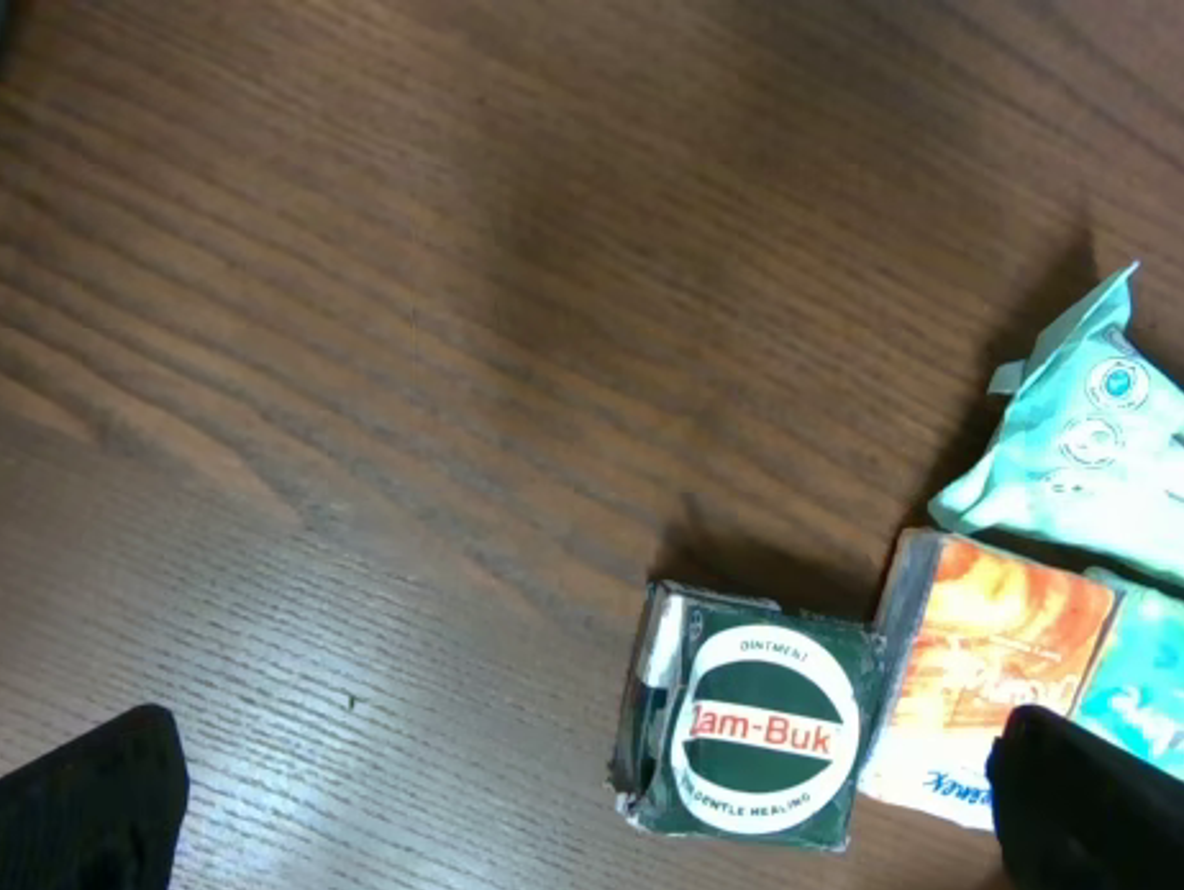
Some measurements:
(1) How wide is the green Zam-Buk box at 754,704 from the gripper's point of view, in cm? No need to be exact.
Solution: About 6 cm across.
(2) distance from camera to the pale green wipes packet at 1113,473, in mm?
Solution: The camera is 212 mm from the pale green wipes packet at 1113,473.
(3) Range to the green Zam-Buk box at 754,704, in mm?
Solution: Its depth is about 214 mm.
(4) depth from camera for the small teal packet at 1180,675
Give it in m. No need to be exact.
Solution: 0.22 m.
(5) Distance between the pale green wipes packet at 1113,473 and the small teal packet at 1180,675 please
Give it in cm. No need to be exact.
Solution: Roughly 6 cm in a straight line.
